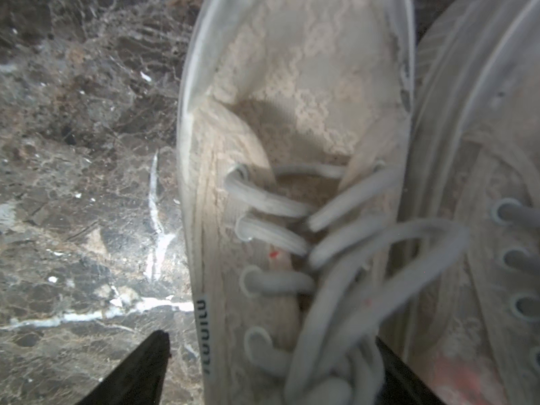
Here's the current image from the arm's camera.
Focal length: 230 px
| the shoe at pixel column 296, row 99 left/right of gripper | right |
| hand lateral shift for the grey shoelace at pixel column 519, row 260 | right: 8.8 centimetres |
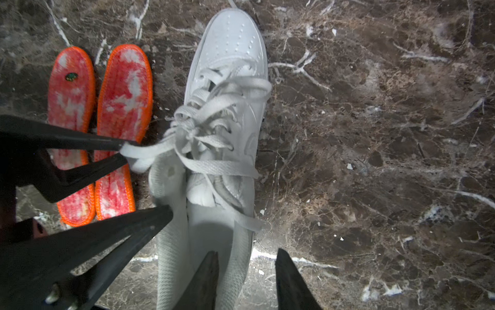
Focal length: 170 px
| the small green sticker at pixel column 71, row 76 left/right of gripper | left |
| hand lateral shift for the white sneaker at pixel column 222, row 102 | left: 1.9 centimetres |
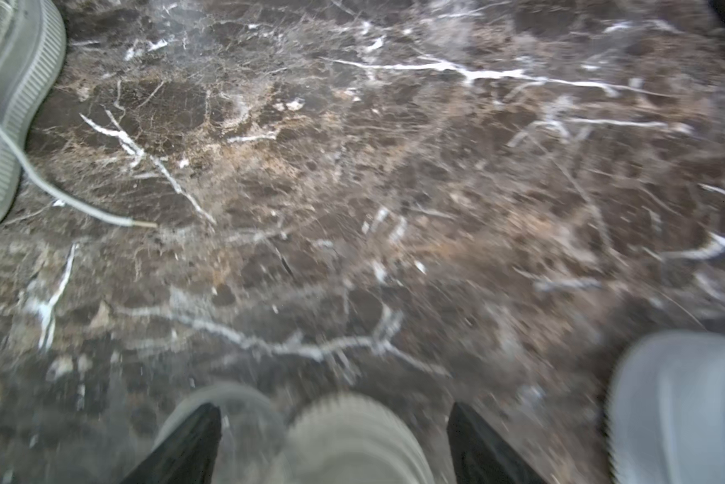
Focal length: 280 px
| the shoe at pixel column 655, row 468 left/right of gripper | right |
